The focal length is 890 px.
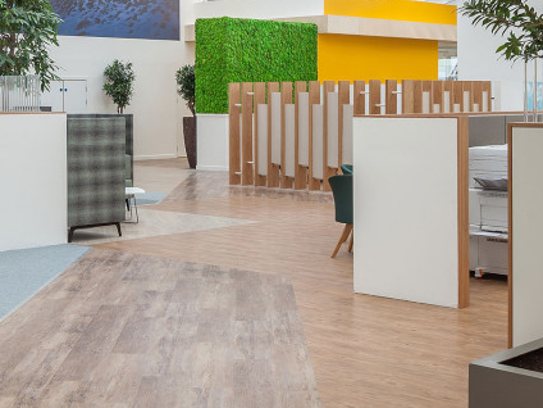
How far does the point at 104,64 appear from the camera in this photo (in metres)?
17.2

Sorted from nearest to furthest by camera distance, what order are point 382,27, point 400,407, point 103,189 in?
point 400,407 < point 103,189 < point 382,27

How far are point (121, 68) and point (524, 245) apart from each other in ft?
46.3

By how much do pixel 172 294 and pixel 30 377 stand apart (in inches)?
72.9

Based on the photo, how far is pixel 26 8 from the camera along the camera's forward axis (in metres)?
7.89

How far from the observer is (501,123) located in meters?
6.76

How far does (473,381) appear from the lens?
309 cm

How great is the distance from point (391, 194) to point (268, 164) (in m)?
7.17

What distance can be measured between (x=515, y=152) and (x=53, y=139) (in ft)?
16.2

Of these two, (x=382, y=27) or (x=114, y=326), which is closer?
(x=114, y=326)

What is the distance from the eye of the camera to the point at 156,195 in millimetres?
11931

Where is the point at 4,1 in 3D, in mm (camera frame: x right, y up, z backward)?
(-2369, 1785, -7670)

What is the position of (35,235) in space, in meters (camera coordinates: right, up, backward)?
(-2.08, -0.27, -7.79)

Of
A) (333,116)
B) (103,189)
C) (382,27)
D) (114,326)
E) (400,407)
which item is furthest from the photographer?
(382,27)

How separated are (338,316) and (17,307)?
6.44 ft

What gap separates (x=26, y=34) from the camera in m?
7.93

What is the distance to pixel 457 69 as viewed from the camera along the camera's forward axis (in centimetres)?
1673

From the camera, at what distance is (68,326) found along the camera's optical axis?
16.5ft

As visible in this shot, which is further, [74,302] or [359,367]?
[74,302]

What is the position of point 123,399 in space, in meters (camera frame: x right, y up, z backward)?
(-0.63, -0.81, -3.82)

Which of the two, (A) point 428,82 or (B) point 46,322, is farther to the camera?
(A) point 428,82

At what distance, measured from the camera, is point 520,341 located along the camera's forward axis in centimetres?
412

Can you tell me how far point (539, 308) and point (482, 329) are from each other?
105 centimetres
